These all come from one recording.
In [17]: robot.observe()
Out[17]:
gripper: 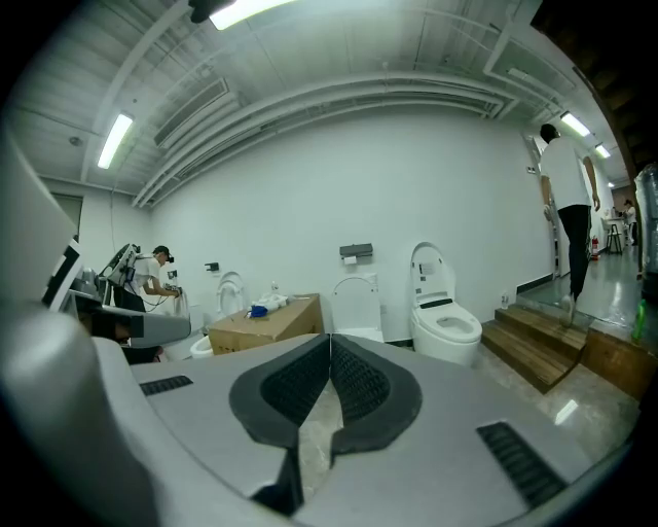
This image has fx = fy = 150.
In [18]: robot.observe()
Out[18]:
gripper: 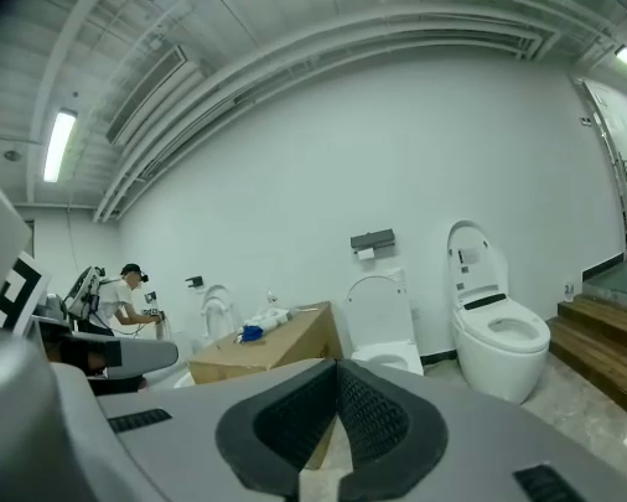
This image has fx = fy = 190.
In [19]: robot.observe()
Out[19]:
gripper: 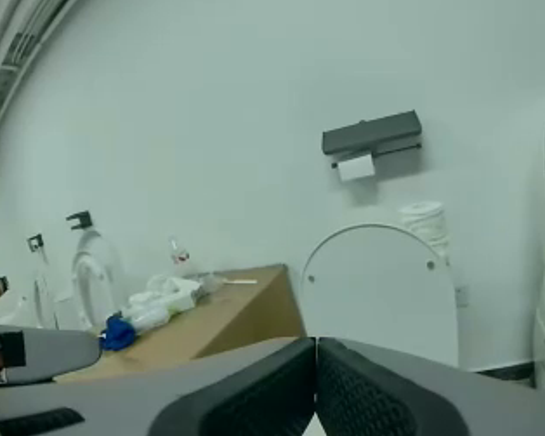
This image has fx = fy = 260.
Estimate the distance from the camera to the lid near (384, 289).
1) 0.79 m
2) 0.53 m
2)
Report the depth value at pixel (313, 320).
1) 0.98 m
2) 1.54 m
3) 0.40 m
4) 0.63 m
4)
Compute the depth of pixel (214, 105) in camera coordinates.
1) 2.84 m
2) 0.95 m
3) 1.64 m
2)
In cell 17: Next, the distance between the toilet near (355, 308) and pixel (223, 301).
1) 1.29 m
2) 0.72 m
1)
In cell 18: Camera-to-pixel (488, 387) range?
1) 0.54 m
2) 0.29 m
1)
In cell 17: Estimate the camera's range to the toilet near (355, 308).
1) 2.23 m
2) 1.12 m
2)
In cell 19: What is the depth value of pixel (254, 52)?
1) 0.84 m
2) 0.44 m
1)
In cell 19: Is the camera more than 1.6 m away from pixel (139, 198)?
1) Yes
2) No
2)
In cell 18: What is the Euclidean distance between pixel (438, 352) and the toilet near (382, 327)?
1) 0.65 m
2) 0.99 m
1)
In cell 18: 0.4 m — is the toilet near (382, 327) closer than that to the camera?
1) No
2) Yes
1)
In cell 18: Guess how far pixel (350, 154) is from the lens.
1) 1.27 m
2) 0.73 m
1)
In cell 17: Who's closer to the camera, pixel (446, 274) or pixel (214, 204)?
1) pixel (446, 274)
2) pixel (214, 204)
1)
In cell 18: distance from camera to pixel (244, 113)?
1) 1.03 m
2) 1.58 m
2)
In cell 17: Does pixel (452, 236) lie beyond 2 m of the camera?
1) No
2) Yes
1)
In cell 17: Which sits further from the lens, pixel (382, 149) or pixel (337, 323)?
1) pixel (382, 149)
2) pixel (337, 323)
1)
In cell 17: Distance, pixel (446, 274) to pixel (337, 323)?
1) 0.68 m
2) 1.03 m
2)
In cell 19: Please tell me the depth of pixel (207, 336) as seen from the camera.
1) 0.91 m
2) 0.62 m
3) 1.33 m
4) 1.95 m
2)
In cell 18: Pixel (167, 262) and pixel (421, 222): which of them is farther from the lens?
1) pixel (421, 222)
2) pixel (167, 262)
2)
